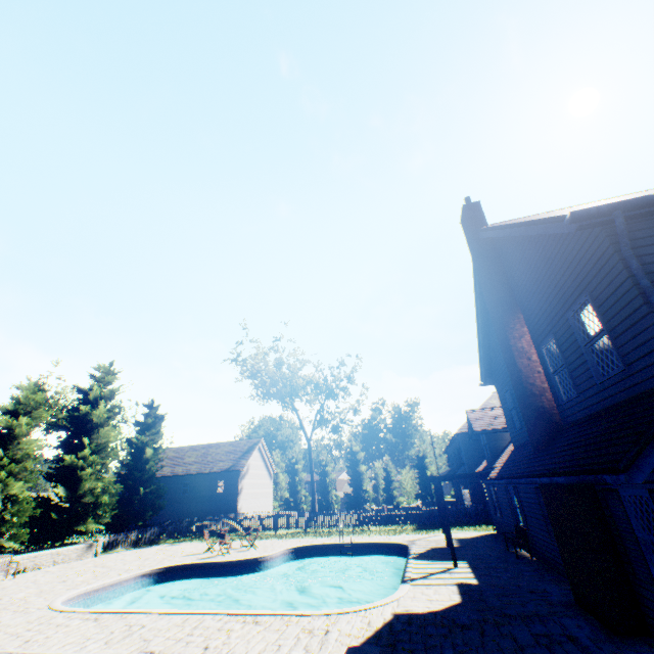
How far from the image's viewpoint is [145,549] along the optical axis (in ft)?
74.8

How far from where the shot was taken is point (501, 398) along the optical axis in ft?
45.4

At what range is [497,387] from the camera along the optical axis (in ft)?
46.6

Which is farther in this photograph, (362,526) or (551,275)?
(362,526)

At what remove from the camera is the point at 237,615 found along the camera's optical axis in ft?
29.2

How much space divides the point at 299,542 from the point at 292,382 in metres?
21.8

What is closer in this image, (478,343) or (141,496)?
(478,343)

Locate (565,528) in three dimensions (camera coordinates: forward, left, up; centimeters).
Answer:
(799, -583, -493)

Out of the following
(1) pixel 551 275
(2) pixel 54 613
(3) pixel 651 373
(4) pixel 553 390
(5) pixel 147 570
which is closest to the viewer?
(3) pixel 651 373

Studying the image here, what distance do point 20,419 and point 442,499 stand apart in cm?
2480

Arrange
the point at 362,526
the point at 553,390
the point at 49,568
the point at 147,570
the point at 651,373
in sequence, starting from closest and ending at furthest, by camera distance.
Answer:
the point at 651,373 → the point at 553,390 → the point at 147,570 → the point at 49,568 → the point at 362,526

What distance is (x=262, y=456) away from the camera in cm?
4756

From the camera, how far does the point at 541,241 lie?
7988 mm

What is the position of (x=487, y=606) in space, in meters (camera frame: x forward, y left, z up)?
(8.36, -4.11, -7.14)

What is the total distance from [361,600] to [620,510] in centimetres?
1619

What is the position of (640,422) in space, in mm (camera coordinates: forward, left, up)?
(4684, -4486, -1368)

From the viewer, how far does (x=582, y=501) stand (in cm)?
742

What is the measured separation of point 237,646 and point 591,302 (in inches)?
403

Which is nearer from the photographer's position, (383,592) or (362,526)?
(383,592)

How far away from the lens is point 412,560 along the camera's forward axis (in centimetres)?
1380

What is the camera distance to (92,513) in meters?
24.0

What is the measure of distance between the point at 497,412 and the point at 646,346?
1683 centimetres

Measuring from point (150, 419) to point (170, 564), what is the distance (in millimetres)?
18226
